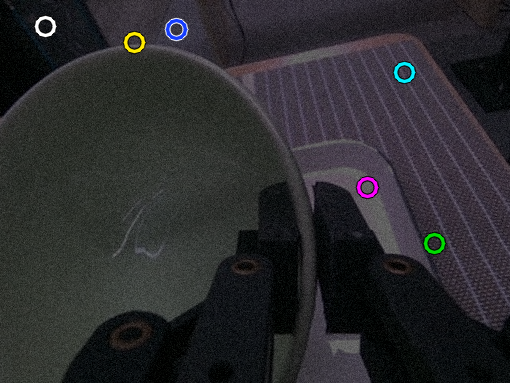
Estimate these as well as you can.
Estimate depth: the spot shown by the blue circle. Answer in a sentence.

The camera is separated from the spot shown by the blue circle by 2.04 metres.

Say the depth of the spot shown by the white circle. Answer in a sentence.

Seen from the camera, the spot shown by the white circle lies at a depth of 1.41 metres.

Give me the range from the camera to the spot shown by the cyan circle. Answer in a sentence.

The spot shown by the cyan circle has a depth from the camera of 0.29 metres.

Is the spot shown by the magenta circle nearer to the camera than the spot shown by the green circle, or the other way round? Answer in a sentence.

Of the spot shown by the green circle and the spot shown by the magenta circle, the lower depth value goes to the spot shown by the green circle.

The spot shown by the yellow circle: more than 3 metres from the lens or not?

nope

